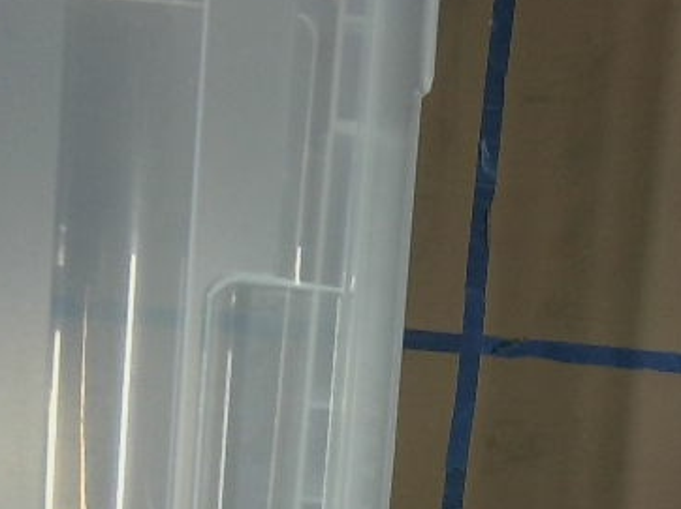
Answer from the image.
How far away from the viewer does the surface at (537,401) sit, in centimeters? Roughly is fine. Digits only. 42
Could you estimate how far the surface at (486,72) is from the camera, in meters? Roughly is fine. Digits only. 0.41
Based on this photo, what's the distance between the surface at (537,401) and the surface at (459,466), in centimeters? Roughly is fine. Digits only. 5
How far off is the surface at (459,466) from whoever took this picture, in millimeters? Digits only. 422
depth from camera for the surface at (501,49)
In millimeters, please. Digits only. 407
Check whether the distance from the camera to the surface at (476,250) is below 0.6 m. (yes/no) yes
